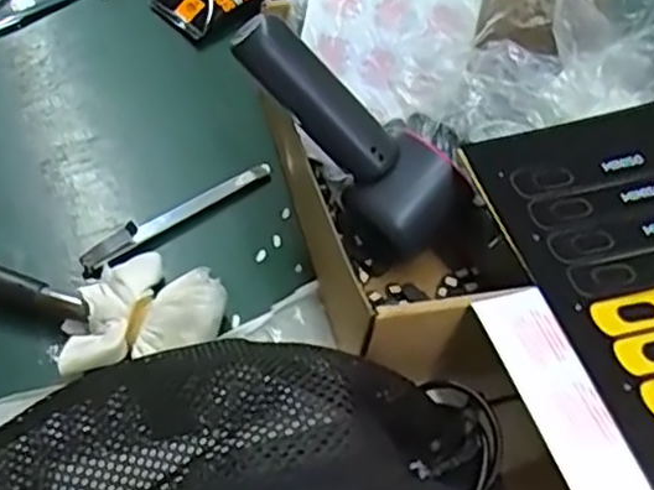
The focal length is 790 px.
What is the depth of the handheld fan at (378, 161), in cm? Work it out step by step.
Edge pixels: (245, 24), (436, 237)
Physical size ≈ 15.3 cm
Size in the image = sqrt((436 - 245)^2 + (237 - 24)^2) = 286 px
Depth = focal length * physical size / size in the image = 790 * 15.3 / 286 = 42.3 cm
